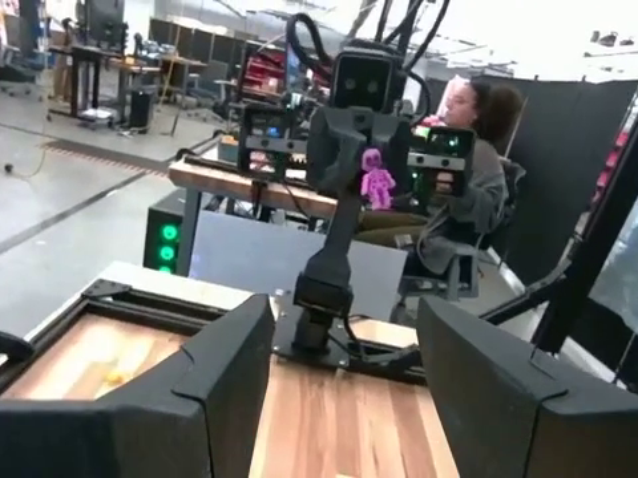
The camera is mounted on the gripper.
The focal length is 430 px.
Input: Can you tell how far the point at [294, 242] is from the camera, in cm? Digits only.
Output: 161.4
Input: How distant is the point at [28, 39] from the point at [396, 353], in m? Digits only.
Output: 6.313
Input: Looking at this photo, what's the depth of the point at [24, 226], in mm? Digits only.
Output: 2763
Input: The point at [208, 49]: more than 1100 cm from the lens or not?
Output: nope
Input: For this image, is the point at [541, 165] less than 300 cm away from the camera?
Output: nope
